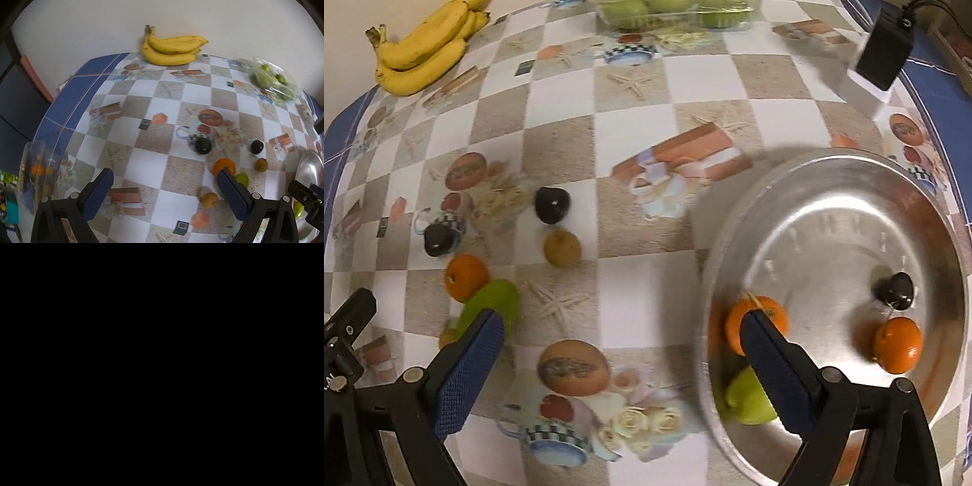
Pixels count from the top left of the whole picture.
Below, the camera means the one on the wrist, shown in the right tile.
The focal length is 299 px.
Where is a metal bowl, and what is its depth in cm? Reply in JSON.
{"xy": [840, 206], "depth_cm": 17.6}
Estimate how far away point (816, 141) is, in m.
0.20
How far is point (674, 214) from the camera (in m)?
0.20
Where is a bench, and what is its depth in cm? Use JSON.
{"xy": [637, 122], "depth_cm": 23.0}
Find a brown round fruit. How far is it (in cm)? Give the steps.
Location: (561, 248)
Edges: (562, 228), (562, 268)
Size in pixels = 268 - 228 = 40 px
Actual size ≈ 2.6 cm
Distance from the camera = focal length × actual size / size in pixels = 299 × 2.6 / 40 = 19.4 cm
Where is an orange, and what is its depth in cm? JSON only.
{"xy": [467, 277], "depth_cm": 19.3}
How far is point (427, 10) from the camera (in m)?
0.30
